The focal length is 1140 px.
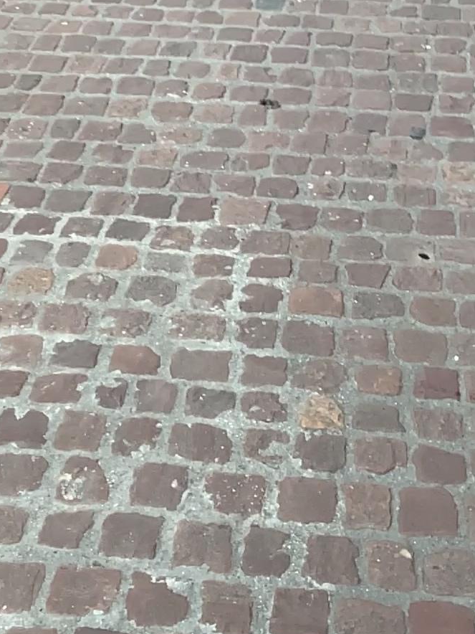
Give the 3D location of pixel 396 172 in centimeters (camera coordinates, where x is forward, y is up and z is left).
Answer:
(269, 34, -37)

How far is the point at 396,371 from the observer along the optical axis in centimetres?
215

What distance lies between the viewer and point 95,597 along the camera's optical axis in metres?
1.77

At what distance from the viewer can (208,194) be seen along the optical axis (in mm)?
2632

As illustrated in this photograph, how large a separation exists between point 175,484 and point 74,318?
494 mm

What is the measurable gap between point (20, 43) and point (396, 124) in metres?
1.14

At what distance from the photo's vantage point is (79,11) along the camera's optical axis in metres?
3.41

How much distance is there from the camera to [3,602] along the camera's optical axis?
69.4 inches

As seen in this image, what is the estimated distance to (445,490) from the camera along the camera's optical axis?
75.9 inches

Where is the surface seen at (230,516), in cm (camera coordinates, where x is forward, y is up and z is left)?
(189, -32, 1)

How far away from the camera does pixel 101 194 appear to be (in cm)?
264

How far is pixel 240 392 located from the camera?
2113 millimetres

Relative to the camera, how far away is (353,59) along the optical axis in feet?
10.3

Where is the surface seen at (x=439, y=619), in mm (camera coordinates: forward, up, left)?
(1733, -435, -293)
